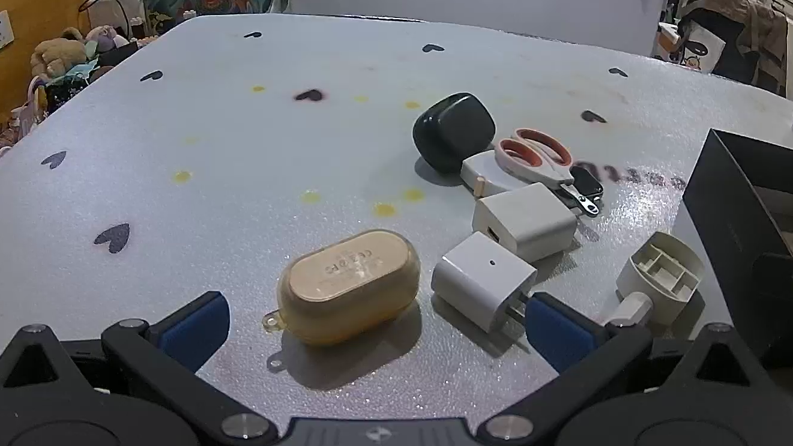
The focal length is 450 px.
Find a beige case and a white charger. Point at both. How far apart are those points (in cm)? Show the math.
Beige case: pixel (353, 285), depth ≈ 20.0 cm
White charger: pixel (479, 277), depth ≈ 22.0 cm
Difference in the image plane ≈ 6.3 cm
Depth difference = 22.0 - 20.0 = 2.0 cm
Distance = √(difference in the image plane² + depth difference²) = √(6.3² + 2.0²) = 6.6 cm
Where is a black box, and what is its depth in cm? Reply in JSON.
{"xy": [756, 198], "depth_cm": 20.5}
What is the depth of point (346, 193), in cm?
31.3
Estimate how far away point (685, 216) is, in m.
0.297
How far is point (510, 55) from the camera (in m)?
0.540
